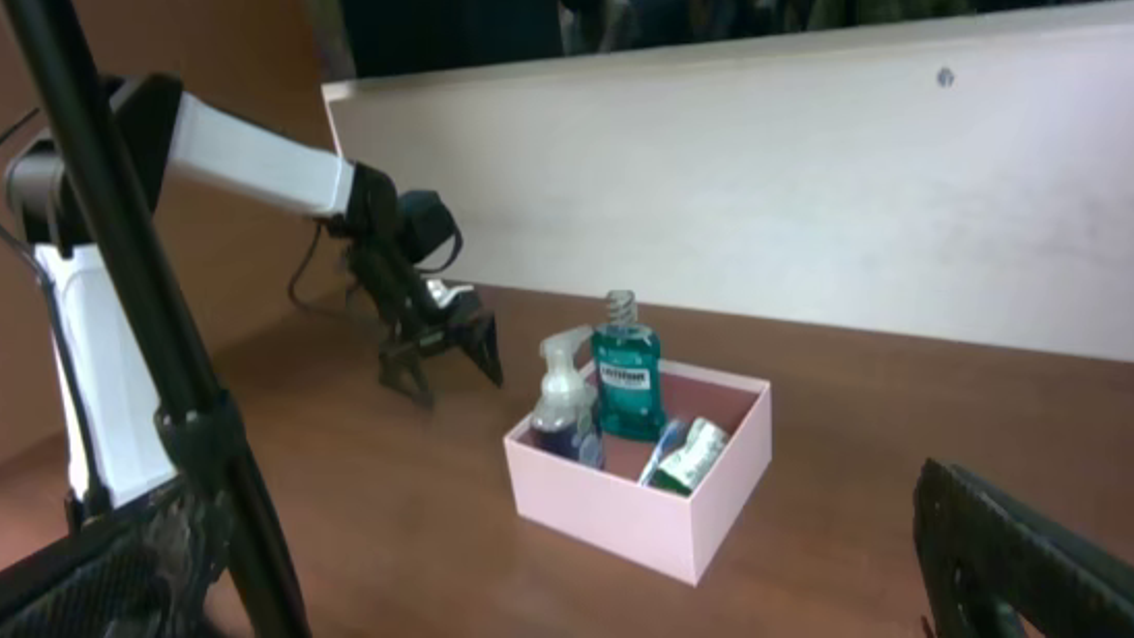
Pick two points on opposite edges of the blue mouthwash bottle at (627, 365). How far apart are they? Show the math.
Physical size ~ 6.3 cm
Opposite edges: (598, 368), (656, 364)
Size in the image = sqrt((656 - 598)**2 + (368 - 364)**2) = 58 px
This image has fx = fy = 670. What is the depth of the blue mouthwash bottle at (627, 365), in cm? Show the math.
Depth = focal length * physical size / size in the image = 670 * 6.3 / 58 = 72.8 cm
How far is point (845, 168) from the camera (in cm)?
85.4
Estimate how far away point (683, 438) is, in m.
0.703
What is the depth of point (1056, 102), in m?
0.716
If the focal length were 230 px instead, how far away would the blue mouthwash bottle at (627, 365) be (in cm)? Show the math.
Depth = focal length * physical size / size in the image = 230 * 6.3 / 58 = 25.0 cm
